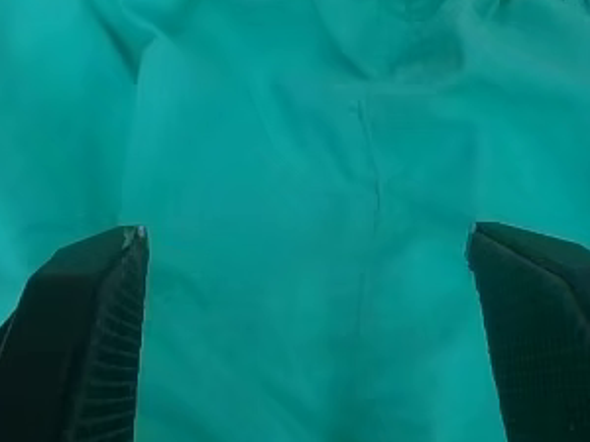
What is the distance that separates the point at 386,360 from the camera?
153 millimetres

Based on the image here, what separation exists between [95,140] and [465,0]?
104 millimetres

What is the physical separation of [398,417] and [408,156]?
0.060m

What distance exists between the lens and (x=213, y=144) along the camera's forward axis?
187 mm

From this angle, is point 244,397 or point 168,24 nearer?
point 244,397

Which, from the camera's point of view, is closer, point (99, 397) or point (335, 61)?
point (99, 397)

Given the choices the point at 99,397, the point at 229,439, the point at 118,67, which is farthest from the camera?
the point at 118,67

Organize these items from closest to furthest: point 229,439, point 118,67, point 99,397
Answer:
1. point 99,397
2. point 229,439
3. point 118,67

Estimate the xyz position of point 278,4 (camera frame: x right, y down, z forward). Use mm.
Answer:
(-5, -59, 208)

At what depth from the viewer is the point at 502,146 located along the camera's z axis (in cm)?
17.3

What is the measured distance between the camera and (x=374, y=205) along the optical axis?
6.78 inches

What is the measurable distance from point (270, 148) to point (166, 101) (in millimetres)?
29

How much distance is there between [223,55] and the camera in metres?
0.201

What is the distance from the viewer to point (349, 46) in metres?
0.203

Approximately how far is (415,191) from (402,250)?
0.60 inches

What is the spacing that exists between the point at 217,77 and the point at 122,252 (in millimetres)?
113

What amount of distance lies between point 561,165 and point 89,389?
12.9cm

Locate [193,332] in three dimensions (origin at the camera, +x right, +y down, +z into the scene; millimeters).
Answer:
(-21, 24, 163)

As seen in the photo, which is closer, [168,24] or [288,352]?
[288,352]

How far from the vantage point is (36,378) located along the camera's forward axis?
6.7 cm

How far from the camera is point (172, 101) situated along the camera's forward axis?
190 mm

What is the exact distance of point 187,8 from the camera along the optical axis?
0.675ft

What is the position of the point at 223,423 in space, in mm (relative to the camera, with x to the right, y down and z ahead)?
(-14, 39, 151)
